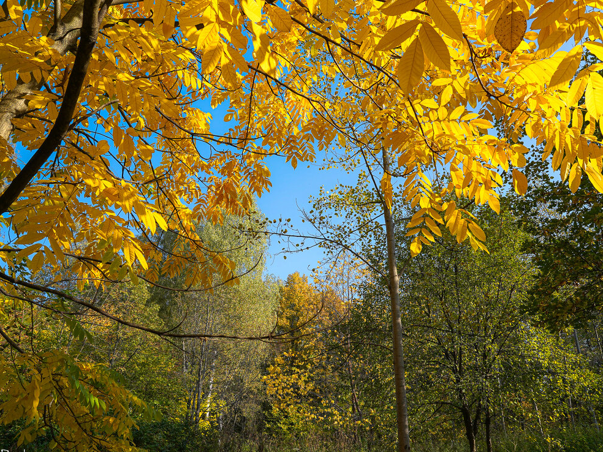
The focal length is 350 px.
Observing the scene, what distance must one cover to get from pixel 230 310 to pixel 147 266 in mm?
16221

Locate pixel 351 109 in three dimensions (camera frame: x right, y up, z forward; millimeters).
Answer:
(423, 975, 2882)

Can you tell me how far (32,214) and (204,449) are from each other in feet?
31.2

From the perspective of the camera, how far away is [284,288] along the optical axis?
83.2ft

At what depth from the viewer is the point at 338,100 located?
283cm

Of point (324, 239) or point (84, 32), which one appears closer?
point (84, 32)

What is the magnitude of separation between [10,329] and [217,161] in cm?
669

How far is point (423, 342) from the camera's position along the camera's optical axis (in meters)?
7.27

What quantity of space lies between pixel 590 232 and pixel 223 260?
5907mm

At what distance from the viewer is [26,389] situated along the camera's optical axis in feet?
5.72

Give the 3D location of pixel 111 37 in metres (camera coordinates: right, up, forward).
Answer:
(-0.70, 0.70, 1.30)

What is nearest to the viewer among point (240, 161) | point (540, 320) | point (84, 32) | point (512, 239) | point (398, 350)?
point (84, 32)

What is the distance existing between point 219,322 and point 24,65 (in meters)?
16.7

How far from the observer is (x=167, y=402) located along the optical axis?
15.5 metres

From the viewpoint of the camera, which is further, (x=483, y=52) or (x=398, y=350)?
(x=398, y=350)

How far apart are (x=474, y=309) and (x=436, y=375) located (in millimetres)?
1602

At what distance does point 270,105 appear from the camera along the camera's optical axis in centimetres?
283

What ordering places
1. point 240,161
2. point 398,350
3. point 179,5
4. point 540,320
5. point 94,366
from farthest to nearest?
point 540,320 > point 398,350 > point 240,161 > point 94,366 > point 179,5

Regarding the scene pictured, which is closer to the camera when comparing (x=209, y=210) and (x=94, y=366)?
(x=94, y=366)

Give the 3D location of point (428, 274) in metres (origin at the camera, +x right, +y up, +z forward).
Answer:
(2.84, -1.07, 7.62)

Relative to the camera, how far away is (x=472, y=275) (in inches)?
290

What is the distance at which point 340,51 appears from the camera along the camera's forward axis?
2.22 meters

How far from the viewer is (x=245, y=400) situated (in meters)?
17.0
